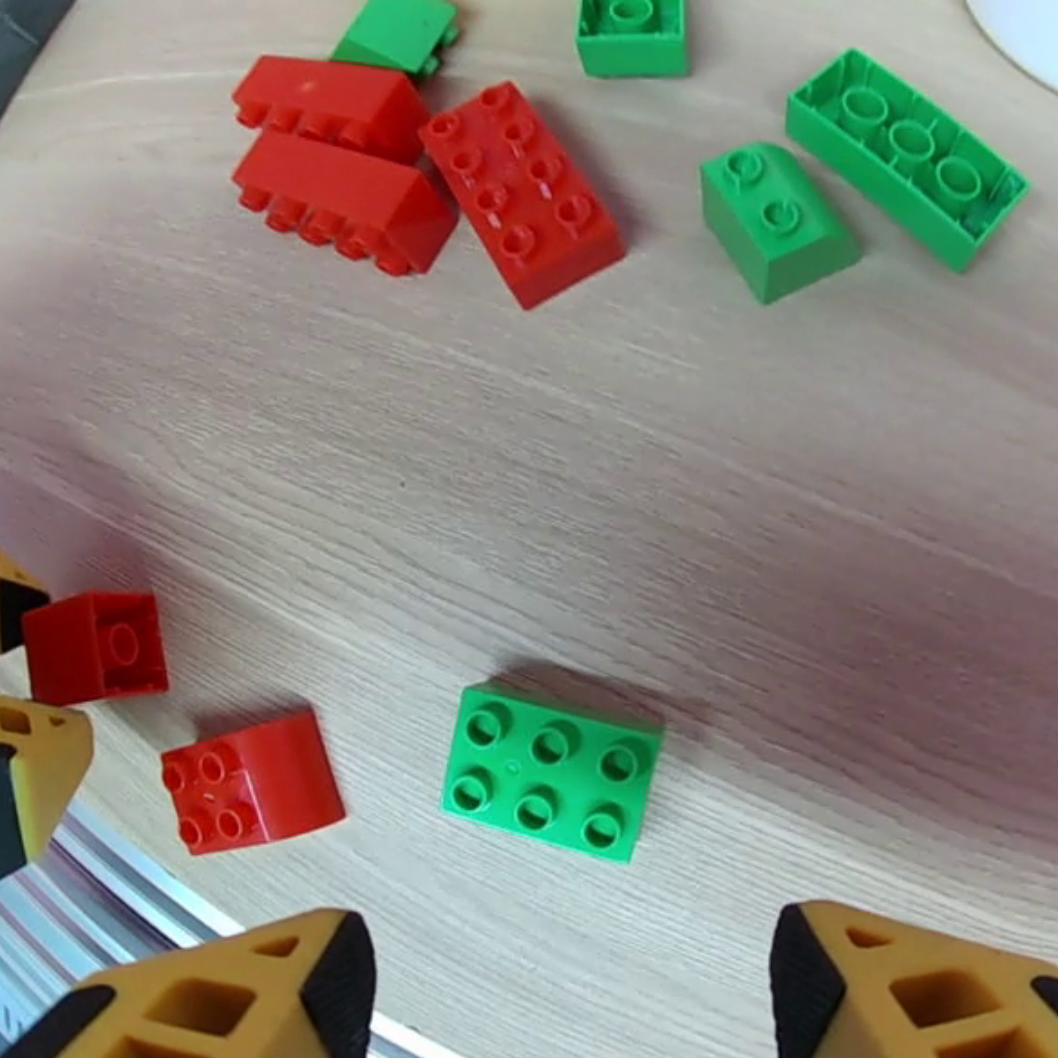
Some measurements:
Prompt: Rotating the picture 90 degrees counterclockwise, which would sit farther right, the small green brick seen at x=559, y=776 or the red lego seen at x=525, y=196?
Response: the small green brick

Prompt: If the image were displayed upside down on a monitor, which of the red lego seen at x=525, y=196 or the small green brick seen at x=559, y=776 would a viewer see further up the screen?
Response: the small green brick

